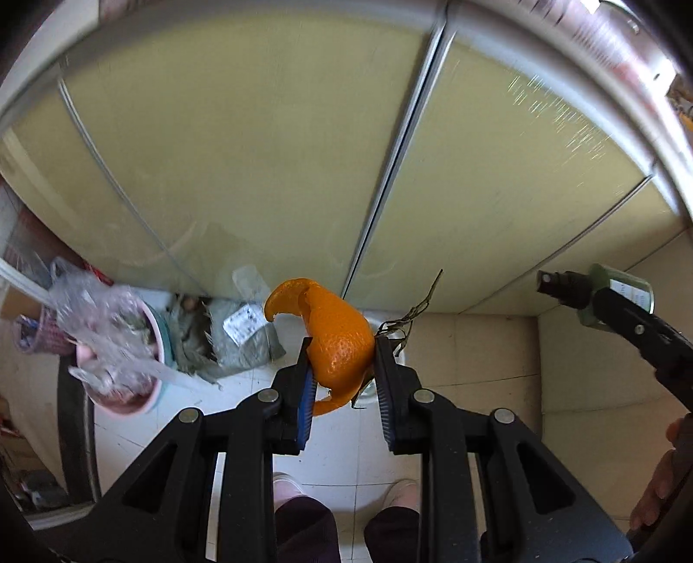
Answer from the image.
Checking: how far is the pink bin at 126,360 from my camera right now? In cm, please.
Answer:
44.1
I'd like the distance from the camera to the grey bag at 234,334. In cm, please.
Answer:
60.7
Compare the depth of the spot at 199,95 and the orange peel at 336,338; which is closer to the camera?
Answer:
orange peel at 336,338
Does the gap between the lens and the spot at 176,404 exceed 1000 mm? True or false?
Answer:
False.
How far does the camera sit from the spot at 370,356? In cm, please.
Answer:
11.1
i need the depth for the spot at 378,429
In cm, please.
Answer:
62.1
